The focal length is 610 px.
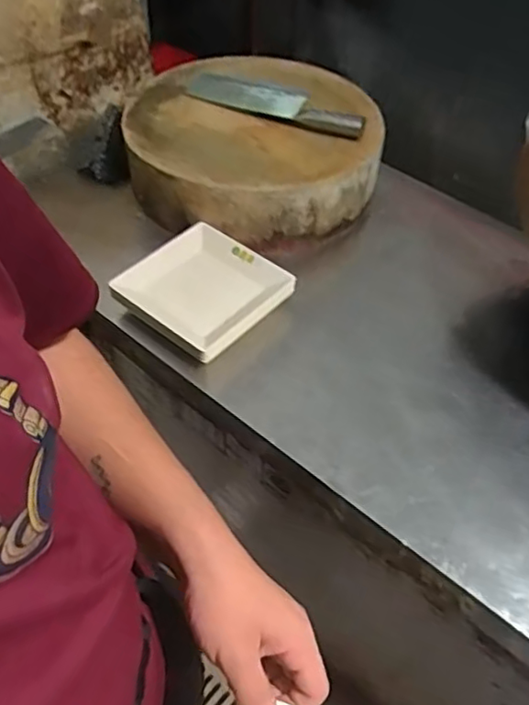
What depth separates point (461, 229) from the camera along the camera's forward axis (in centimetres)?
106.9

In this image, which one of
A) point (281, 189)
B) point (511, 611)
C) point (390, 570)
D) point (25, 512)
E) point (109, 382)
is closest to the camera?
point (25, 512)

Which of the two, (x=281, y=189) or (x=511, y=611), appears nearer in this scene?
(x=511, y=611)

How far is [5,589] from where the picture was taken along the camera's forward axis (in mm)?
265

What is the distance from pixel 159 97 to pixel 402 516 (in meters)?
0.82

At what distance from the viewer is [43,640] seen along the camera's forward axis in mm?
283

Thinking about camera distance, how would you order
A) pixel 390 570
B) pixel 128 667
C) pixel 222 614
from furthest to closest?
pixel 390 570, pixel 222 614, pixel 128 667

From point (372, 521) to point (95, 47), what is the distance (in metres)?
1.01

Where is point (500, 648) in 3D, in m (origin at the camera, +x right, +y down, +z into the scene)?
(0.263, 0.331, 0.659)

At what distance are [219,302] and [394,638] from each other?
540 millimetres

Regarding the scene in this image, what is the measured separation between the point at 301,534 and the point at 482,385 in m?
0.33

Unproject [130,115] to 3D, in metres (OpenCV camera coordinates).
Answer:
(-0.222, -0.393, 1.043)

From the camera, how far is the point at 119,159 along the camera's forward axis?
1110 mm

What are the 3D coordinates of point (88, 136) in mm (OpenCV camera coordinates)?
(-320, -393, 1145)

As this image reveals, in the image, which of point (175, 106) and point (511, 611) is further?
point (175, 106)

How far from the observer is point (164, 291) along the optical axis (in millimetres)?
895

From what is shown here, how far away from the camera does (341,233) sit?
992 mm

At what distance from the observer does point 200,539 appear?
1.341 ft

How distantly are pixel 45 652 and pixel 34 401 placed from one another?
11.9cm

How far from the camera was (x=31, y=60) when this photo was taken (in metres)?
1.09

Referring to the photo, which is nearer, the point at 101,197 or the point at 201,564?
the point at 201,564

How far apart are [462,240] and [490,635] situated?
0.65 m

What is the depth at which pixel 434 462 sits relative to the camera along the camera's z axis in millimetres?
732
